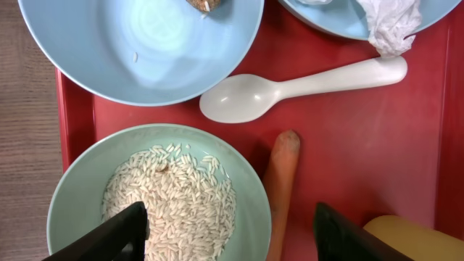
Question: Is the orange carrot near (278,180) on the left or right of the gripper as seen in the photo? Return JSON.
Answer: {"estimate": "right"}

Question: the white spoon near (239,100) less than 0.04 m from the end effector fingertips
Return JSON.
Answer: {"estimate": false}

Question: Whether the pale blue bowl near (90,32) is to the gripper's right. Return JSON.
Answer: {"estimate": false}

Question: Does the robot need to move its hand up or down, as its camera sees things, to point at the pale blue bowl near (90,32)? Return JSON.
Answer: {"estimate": "up"}

